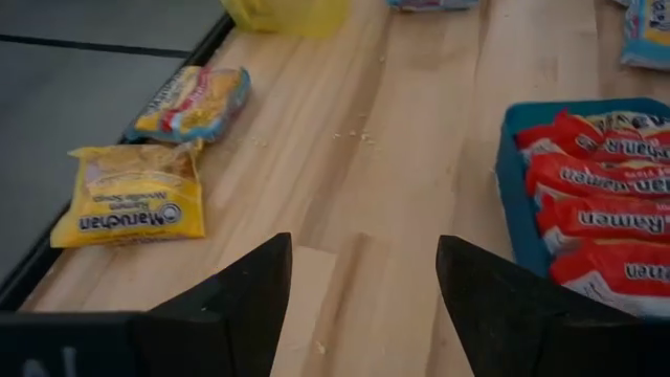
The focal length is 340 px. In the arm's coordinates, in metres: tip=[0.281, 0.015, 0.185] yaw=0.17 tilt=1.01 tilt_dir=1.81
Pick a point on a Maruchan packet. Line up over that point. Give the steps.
Maruchan packet: at (615, 271)
Spot straight below the gripper: (381, 369)
Gap right in the image ≈ 0.121 m
Gap up in the image ≈ 0.020 m
Image right, in the arm's axes = (cos(yaw), sin(yaw)) = (cos(0.17), sin(0.17)) = (0.986, 0.169)
Image up, in the arm's axes = (-sin(yaw), cos(yaw)) = (-0.169, 0.986)
Move = gap right * image right + gap up * image up = 0.121 * (0.986, 0.169) + 0.020 * (-0.169, 0.986) = (0.116, 0.040) m
Goal = tip + move = (0.281, 0.015) + (0.116, 0.040) = (0.397, 0.055) m
Length of the move = sqrt(0.116^2 + 0.040^2) = 0.123 m
Lined up to begin with (within 0.02 m)? 0.123 >= 0.02, so no
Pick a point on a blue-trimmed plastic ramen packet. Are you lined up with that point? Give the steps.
Blue-trimmed plastic ramen packet: at (192, 110)
Spot straight below the gripper: (381, 369)
Gap right in the image ≈ -0.203 m
Gap up in the image ≈ 0.272 m
Image right, in the arm's axes = (cos(yaw), sin(yaw)) = (cos(0.17), sin(0.17)) = (0.986, 0.169)
Image up, in the arm's axes = (-sin(yaw), cos(yaw)) = (-0.169, 0.986)
Move = gap right * image right + gap up * image up = -0.203 * (0.986, 0.169) + 0.272 * (-0.169, 0.986) = (-0.246, 0.234) m
Goal = tip + move = (0.281, 0.015) + (-0.246, 0.234) = (0.035, 0.249) m
Length of the move = sqrt((-0.246)^2 + 0.234^2) = 0.340 m
Lined up (within 0.02 m)? 0.340 >= 0.02, so no
